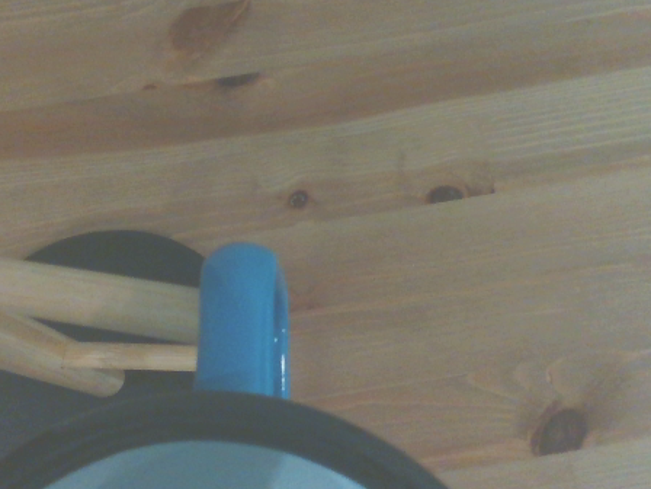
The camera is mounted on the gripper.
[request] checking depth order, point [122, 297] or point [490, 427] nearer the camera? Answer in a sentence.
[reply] The closer one is point [122, 297].
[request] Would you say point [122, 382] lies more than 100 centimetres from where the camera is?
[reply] No
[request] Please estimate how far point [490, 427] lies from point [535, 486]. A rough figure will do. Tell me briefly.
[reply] Around 4 centimetres.
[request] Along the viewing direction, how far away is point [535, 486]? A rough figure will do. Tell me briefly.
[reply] 45 centimetres, roughly.
